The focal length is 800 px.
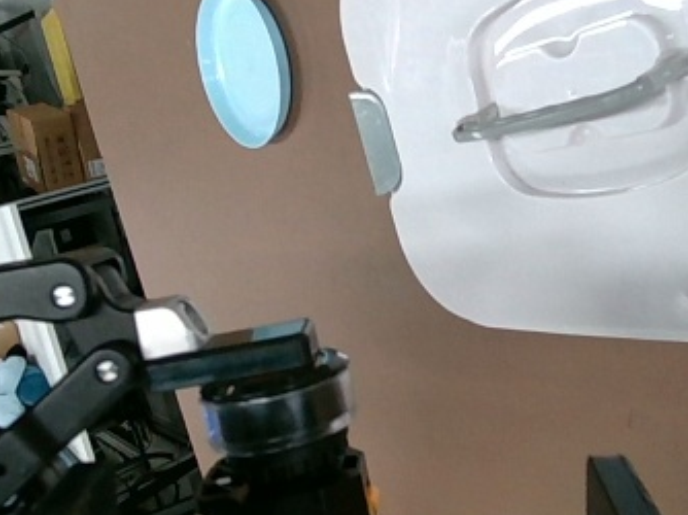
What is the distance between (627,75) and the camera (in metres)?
0.329

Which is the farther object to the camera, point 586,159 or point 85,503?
point 586,159

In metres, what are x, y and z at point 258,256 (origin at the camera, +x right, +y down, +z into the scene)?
(-0.108, -0.004, 1.037)

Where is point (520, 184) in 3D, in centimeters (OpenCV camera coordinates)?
(9.0, -3.8, 40.1)

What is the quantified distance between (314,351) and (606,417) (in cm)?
45.7

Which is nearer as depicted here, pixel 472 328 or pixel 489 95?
pixel 489 95

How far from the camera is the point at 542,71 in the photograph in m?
0.366

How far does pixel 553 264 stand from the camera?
40.1 cm

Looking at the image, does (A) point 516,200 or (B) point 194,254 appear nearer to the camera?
(A) point 516,200

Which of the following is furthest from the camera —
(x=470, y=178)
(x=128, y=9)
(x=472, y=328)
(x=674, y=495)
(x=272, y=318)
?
(x=128, y=9)

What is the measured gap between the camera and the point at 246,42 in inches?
34.09

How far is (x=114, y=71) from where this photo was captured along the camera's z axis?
4.172ft

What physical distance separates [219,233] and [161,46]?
26.9cm

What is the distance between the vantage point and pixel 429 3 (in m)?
0.410

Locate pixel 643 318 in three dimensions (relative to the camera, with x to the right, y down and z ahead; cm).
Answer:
(14.0, 2.8, 36.7)

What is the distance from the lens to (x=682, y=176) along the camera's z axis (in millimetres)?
322

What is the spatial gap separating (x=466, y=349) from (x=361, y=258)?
0.159 metres

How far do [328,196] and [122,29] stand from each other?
541mm

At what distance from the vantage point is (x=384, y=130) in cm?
47.1

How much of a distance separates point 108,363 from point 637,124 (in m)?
0.233

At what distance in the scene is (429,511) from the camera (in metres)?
0.885

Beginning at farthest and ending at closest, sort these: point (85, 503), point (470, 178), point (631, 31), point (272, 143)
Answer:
point (272, 143), point (470, 178), point (631, 31), point (85, 503)

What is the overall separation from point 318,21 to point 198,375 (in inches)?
23.46
